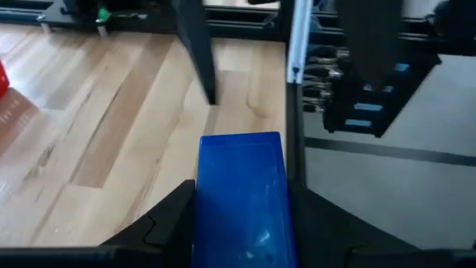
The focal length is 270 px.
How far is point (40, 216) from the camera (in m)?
0.254
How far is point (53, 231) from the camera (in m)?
0.244
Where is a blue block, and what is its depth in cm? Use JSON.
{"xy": [243, 260], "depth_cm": 8.3}
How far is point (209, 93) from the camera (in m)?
0.097
